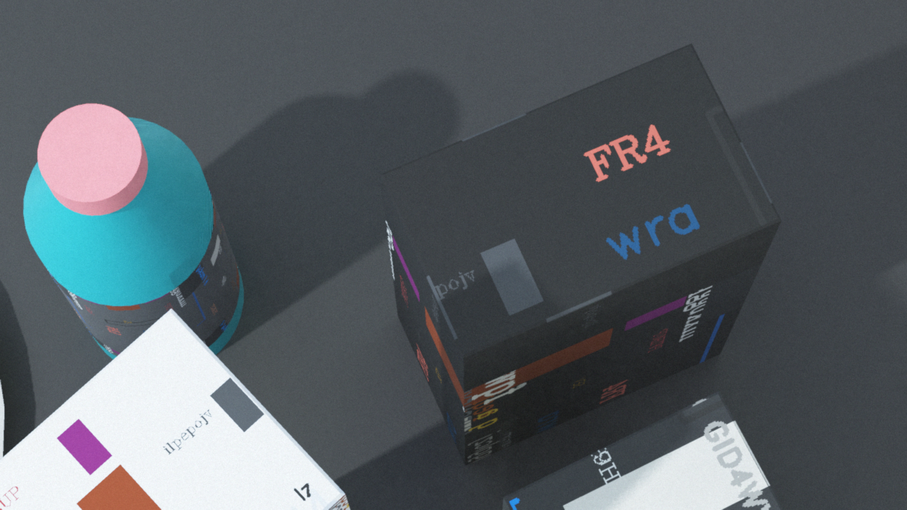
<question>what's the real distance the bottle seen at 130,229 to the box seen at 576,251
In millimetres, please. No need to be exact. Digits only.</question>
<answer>135</answer>
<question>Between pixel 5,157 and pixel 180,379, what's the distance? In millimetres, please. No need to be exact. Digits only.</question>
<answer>332</answer>
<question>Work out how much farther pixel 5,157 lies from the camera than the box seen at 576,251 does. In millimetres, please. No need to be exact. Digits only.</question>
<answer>181</answer>
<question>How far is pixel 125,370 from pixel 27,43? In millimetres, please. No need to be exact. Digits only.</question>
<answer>348</answer>
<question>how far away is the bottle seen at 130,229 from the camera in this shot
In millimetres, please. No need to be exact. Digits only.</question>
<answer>657</answer>
